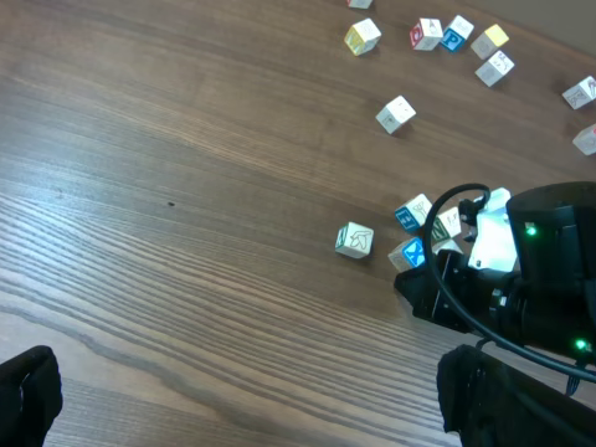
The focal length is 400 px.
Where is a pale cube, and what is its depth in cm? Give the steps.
Pixel: (397, 112)
Opposite edges: (383, 124), (408, 103)
Span in pixels = √((408 - 383)² + (124 - 103)²) = 33 px
True span ≈ 3.9 cm
Distance from the camera = focal length · true span / span in pixels = 400 · 3.9 / 33 = 47.3 cm
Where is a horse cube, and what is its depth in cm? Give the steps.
Pixel: (425, 32)
Opposite edges: (410, 34), (442, 34)
Span in pixels = 442 - 410 = 32 px
True span ≈ 4.2 cm
Distance from the camera = focal length · true span / span in pixels = 400 · 4.2 / 32 = 52.5 cm
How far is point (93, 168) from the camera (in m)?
0.439
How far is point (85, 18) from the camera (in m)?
0.487
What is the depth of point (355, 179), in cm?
49.4
